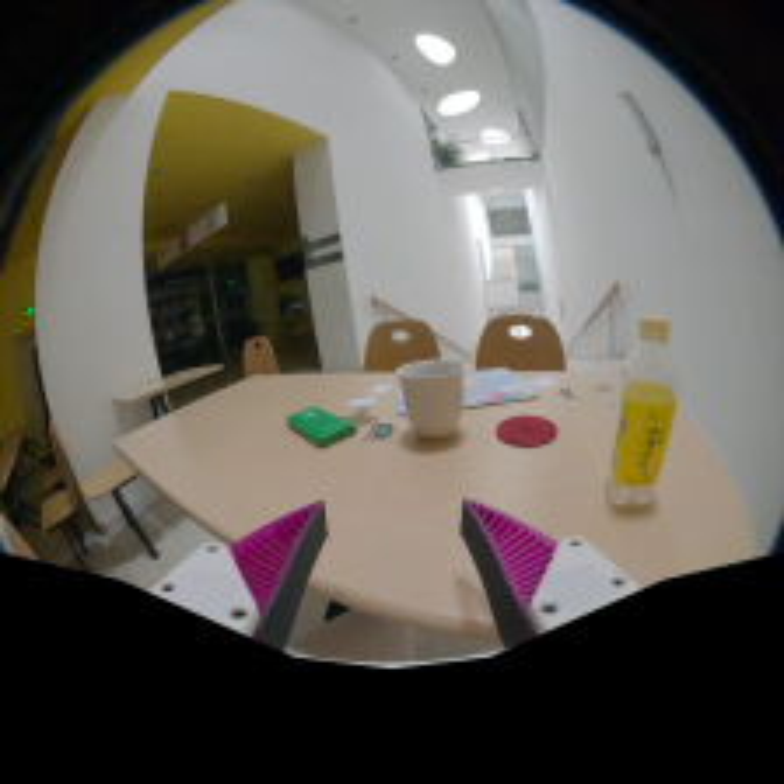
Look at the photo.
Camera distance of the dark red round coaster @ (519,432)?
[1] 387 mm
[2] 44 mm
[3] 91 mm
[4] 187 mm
[1] 387 mm
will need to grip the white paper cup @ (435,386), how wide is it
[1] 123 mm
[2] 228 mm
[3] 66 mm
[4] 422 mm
[3] 66 mm
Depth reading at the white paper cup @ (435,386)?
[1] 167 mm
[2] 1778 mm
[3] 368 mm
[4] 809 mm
[3] 368 mm
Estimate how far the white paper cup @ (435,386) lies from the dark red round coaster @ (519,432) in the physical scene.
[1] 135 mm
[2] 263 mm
[1] 135 mm
